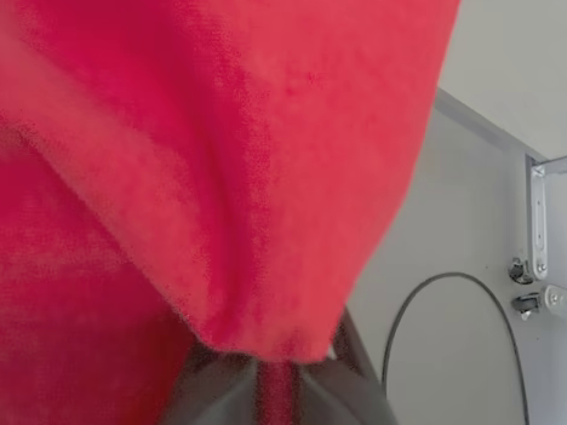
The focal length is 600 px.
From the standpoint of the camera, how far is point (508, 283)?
0.616 m

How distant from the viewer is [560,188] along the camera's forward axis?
0.698 meters

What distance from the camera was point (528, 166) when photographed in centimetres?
69.7

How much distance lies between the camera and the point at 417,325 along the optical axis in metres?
0.519

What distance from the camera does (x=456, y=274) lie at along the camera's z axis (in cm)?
56.6

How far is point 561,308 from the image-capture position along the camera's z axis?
0.626 metres
